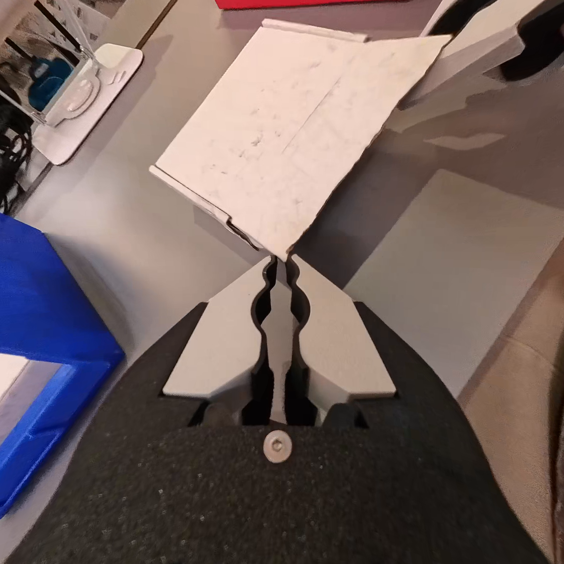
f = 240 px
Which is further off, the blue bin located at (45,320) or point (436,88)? The blue bin located at (45,320).
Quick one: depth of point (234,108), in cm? 18.2 cm.
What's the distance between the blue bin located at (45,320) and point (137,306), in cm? 6.5 cm.
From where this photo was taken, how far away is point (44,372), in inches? 7.7 in.
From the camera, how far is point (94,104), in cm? 37.8 cm.
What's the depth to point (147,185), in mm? 282 mm.
